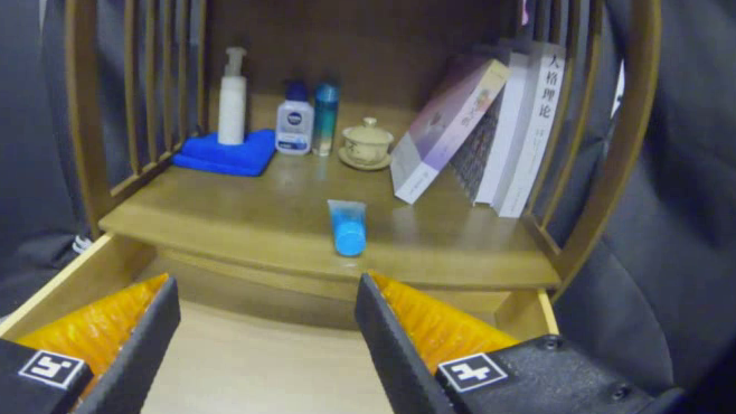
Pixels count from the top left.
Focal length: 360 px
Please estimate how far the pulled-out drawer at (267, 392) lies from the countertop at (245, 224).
around 22 cm
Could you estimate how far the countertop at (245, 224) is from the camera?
around 39 cm
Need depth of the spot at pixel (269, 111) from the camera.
around 58 cm
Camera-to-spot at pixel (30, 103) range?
around 68 cm
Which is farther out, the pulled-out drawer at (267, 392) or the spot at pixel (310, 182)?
the spot at pixel (310, 182)
